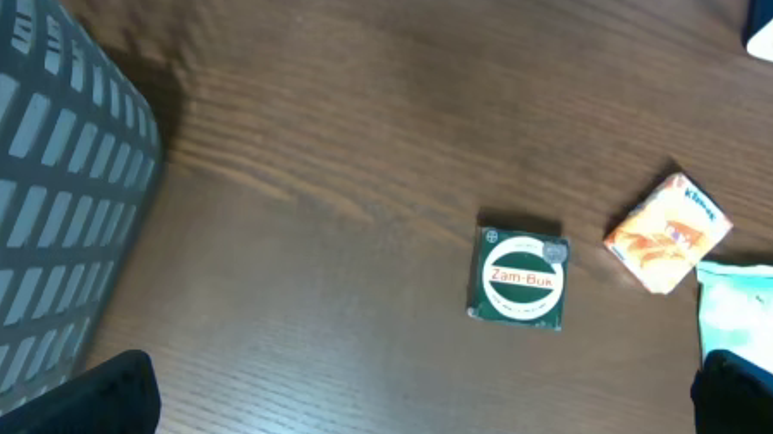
Give the along-axis distance from the fingertip plane to the orange packet.

10.5 in

Guess how far the grey basket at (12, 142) is from the lens.

8.3 in

Where is the grey basket left-right relative to the gripper fingers, and how far?

Left by 6.1 in

